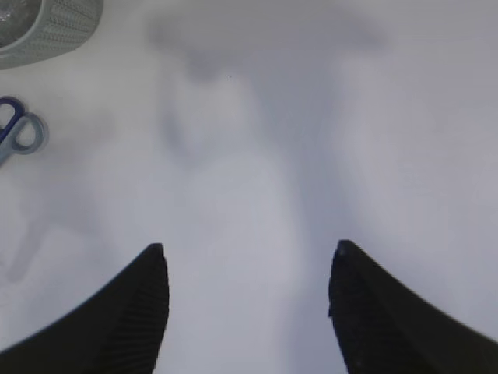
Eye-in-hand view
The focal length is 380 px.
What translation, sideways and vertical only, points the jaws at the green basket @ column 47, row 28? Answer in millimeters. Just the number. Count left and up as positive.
[116, 56]
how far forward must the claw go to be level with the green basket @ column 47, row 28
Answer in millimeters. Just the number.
149
